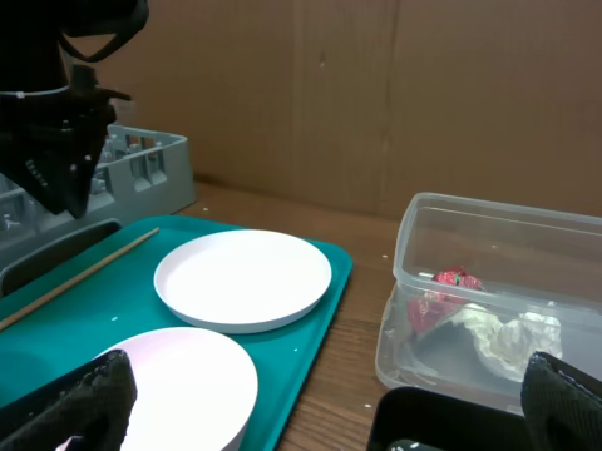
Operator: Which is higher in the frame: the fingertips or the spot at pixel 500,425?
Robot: The fingertips.
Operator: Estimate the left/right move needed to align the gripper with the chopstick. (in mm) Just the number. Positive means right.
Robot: -291
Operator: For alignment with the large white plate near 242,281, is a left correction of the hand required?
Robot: Yep.
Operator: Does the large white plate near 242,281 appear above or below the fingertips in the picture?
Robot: Above.
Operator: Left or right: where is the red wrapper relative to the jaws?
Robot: right
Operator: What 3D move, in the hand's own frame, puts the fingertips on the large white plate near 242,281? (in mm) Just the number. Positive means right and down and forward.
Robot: -94, 171, 307
